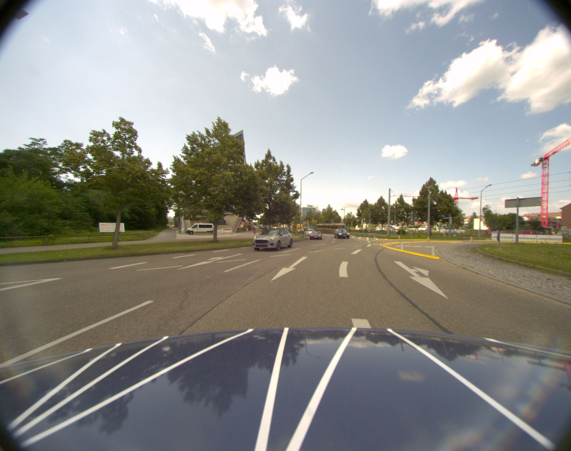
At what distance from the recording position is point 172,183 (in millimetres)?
18287

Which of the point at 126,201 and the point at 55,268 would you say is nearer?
the point at 55,268

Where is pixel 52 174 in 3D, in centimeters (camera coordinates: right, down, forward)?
(-4316, -984, 3696)

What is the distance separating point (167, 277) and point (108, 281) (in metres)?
1.69

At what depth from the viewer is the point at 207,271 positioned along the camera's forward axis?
7.70 meters

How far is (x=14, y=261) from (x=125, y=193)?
18.8 ft

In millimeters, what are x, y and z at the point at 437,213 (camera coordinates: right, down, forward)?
(37257, -3604, 49488)

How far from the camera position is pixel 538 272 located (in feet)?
21.8

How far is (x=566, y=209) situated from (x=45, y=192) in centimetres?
12521

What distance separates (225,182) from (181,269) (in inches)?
498

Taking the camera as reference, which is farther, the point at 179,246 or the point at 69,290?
the point at 179,246

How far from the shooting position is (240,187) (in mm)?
19280

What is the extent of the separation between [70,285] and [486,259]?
53.9ft

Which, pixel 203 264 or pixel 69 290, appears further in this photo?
pixel 203 264

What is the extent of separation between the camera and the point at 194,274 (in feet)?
23.5

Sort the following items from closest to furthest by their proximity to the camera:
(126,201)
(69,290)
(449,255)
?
(69,290) < (449,255) < (126,201)

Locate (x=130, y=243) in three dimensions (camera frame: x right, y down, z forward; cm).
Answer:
(-1527, 150, 1966)

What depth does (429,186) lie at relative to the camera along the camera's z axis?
5175 cm

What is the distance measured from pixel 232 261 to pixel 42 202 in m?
25.9

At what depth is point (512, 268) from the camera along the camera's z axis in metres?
7.64

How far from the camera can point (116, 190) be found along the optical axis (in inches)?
532

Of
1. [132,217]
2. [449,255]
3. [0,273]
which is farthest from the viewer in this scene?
[132,217]

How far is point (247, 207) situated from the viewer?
21494 millimetres
